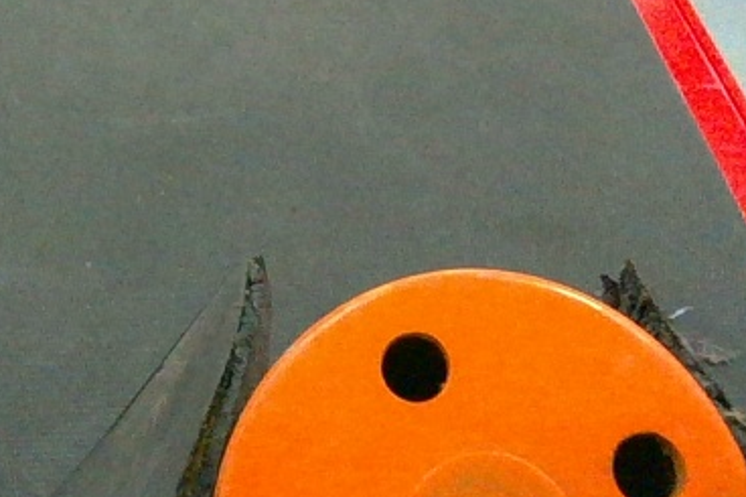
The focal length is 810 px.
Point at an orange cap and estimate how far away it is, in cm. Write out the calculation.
Pixel: (493, 453)
Edge pixels: (226, 447), (740, 447)
Apparent size = 740 − 226 = 514 px
Real size ≈ 4.4 cm
Depth = focal length × real size / apparent size = 810 × 4.4 / 514 = 6.9 cm
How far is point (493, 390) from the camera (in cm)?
7.1
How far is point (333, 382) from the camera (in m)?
0.07
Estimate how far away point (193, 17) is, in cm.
44.8
